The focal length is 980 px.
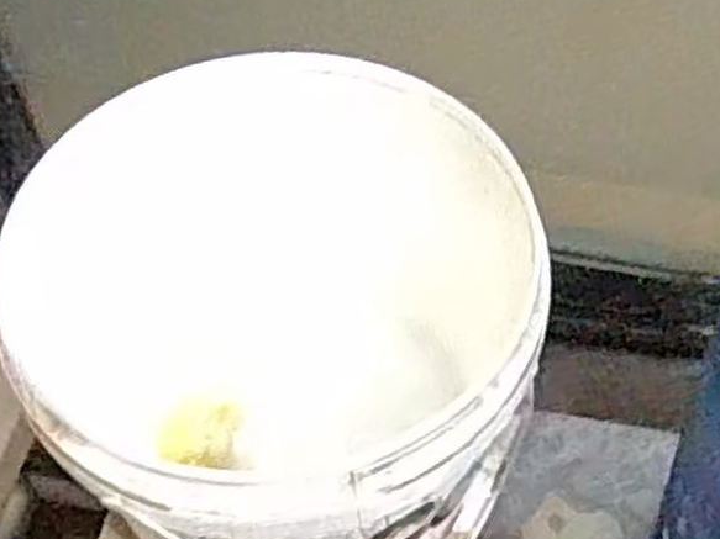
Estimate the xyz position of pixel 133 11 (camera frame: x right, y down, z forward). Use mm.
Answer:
(-176, -202, 781)

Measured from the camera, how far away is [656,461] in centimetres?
77.1

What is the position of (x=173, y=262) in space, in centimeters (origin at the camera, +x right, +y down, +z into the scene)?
(-13.3, -0.5, 71.2)

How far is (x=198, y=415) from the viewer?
757 millimetres

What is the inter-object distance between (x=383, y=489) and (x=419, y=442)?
29mm

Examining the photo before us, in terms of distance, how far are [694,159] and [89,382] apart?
48.4 centimetres

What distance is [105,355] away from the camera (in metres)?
0.719

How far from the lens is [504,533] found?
2.527ft

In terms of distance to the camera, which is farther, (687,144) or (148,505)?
(687,144)

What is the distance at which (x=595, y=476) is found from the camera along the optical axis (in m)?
0.781

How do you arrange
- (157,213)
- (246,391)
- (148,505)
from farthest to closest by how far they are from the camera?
(246,391) → (157,213) → (148,505)

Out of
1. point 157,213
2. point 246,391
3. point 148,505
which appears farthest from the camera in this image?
point 246,391

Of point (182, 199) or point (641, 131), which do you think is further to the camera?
point (641, 131)

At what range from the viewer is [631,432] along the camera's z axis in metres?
0.789

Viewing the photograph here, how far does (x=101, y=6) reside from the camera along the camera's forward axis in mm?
765

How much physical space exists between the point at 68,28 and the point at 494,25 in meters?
0.340

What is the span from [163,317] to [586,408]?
13.76 inches

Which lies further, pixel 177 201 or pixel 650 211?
pixel 650 211

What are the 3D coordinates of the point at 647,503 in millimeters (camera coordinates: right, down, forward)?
(227, 185, 760)

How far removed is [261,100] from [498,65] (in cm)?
25.0

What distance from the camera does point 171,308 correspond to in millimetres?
725

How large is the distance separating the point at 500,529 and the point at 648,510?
118mm

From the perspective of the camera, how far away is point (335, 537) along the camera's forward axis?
55.0 cm
